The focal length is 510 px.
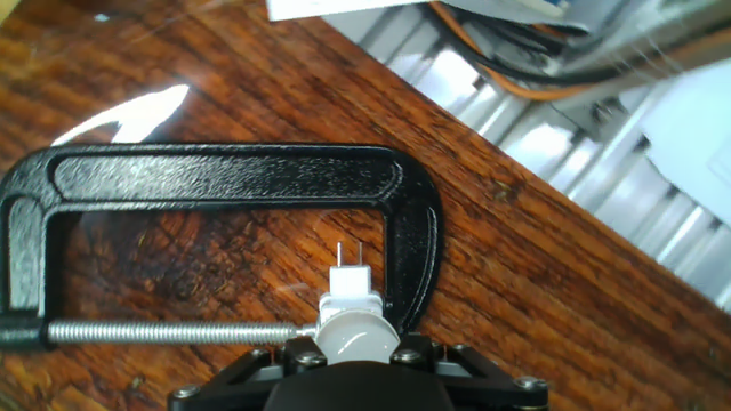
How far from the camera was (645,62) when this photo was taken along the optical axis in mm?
243

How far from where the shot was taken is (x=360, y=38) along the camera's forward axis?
1.187 ft

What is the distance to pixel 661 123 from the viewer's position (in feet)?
1.22

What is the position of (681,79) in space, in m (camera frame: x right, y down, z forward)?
(0.224, -0.087, 0.371)

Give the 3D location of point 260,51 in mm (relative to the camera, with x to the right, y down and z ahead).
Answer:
(-74, -103, 357)

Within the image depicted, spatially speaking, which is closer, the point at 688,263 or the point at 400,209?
the point at 400,209

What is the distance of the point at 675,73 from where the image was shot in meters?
0.24

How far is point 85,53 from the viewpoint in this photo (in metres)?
0.35

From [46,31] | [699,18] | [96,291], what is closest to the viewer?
[699,18]

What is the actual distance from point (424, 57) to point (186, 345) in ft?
0.86

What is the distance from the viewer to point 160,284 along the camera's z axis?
35.8 centimetres

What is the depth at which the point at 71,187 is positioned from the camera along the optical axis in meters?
0.34

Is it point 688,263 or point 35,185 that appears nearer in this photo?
point 35,185

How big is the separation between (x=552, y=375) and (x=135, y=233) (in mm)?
310

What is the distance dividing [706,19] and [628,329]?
0.25m

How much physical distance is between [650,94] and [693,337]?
0.18 metres

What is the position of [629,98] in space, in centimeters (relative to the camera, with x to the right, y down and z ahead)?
(18.7, -7.3, 37.1)

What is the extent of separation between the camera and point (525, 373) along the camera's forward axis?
1.215 ft

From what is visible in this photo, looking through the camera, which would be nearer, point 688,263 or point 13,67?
point 13,67

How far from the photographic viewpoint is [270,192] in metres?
0.35

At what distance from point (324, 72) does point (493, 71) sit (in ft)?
0.39

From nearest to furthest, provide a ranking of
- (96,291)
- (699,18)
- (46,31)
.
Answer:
(699,18)
(46,31)
(96,291)

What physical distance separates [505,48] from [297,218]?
0.19 m
